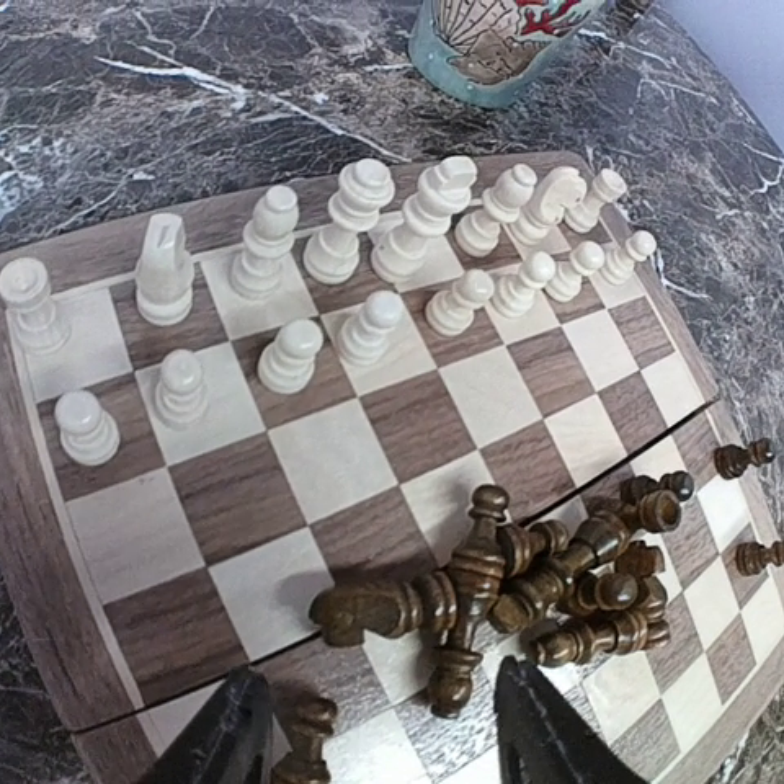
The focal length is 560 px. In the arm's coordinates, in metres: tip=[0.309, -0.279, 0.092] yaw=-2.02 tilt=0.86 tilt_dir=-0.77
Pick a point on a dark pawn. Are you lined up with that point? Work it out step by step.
Dark pawn: at (735, 458)
Where the gripper would land if it went straight down: (314, 666)
Error right in the image ≈ 0.183 m
Error up in the image ≈ 0.066 m
Image right, in the arm's axes = (cos(yaw), sin(yaw)) = (cos(-2.02), sin(-2.02)) = (-0.434, -0.901)
Image up, in the arm's axes = (-sin(yaw), cos(yaw)) = (0.901, -0.434)
Move = error right * image right + error up * image up = 0.183 * (-0.434, -0.901) + 0.066 * (0.901, -0.434) = (-0.020, -0.194) m
Goal = tip + move = (0.309, -0.279) + (-0.020, -0.194) = (0.289, -0.473) m
Distance to move = sqrt((-0.020)^2 + (-0.194)^2) = 0.195 m
Lined up (within 0.02 m)? 0.195 >= 0.02, so no
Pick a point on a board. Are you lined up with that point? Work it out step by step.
Board: at (169, 564)
Where the gripper would land if it went straight down: (314, 666)
Error right in the image ≈ -0.040 m
Error up in the image ≈ 0.026 m
Image right, in the arm's axes = (cos(yaw), sin(yaw)) = (cos(-2.02), sin(-2.02)) = (-0.434, -0.901)
Image up, in the arm's axes = (-sin(yaw), cos(yaw)) = (0.901, -0.434)
Move = error right * image right + error up * image up = -0.040 * (-0.434, -0.901) + 0.026 * (0.901, -0.434) = (0.041, 0.025) m
Goal = tip + move = (0.309, -0.279) + (0.041, 0.025) = (0.350, -0.254) m
Distance to move = sqrt(0.041^2 + 0.025^2) = 0.048 m
Lined up (within 0.02 m)? 0.048 >= 0.02, so no
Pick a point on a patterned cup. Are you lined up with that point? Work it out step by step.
Patterned cup: at (477, 49)
Where the gripper would land if it went straight down: (314, 666)
Error right in the image ≈ 0.072 m
Error up in the image ≈ 0.271 m
Image right, in the arm's axes = (cos(yaw), sin(yaw)) = (cos(-2.02), sin(-2.02)) = (-0.434, -0.901)
Image up, in the arm's axes = (-sin(yaw), cos(yaw)) = (0.901, -0.434)
Move = error right * image right + error up * image up = 0.072 * (-0.434, -0.901) + 0.271 * (0.901, -0.434) = (0.213, -0.182) m
Goal = tip + move = (0.309, -0.279) + (0.213, -0.182) = (0.522, -0.461) m
Distance to move = sqrt(0.213^2 + (-0.182)^2) = 0.280 m
Lined up (within 0.02 m)? 0.280 >= 0.02, so no
